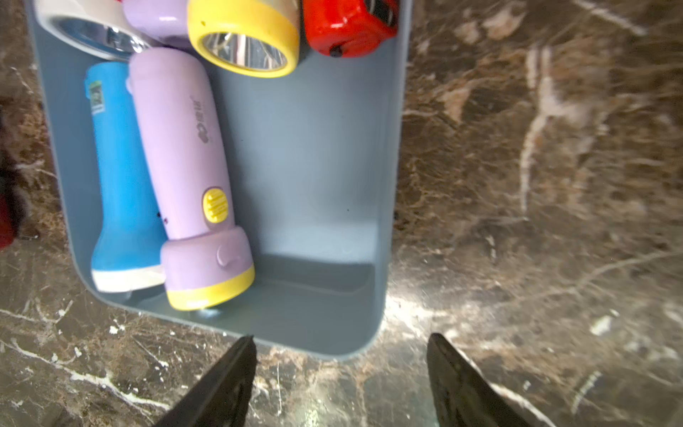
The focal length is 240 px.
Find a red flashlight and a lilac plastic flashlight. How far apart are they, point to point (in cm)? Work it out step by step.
Red flashlight: at (347, 25), depth ≈ 9.2 cm
Lilac plastic flashlight: at (207, 263), depth ≈ 12.5 cm
Offset across the image ≈ 11.7 cm
Depth offset = 12.5 - 9.2 = 3.3 cm
Straight-line distance = sqrt(offset across the image^2 + depth offset^2) = sqrt(11.7^2 + 3.3^2) = 12.2 cm
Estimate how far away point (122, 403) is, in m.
0.23
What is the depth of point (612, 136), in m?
0.11
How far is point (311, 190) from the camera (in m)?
0.14
